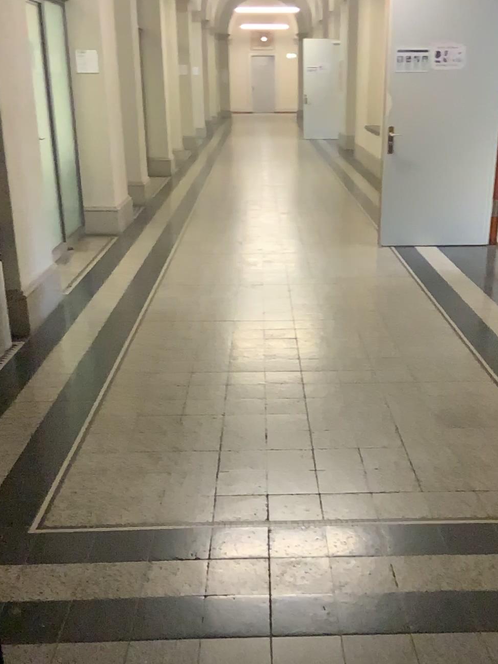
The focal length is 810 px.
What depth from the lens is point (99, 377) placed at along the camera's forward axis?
4.34 meters

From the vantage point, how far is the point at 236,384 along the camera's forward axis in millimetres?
4198

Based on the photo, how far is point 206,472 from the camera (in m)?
3.26

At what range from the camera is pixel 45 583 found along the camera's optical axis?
2543 mm

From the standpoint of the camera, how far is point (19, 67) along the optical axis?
4.91 metres

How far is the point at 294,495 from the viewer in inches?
121

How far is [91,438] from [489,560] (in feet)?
5.94

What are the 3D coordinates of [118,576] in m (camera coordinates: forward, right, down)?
(2.58, -0.42, 0.78)

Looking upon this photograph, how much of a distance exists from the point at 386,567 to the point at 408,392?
157 centimetres

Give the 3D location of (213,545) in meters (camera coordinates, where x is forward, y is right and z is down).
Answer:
(2.74, -0.12, 0.73)

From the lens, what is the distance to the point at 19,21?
4.90m

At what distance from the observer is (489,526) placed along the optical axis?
2806 mm

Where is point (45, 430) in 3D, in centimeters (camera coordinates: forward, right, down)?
(368, -91, 45)

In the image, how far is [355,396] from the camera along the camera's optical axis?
4.01m
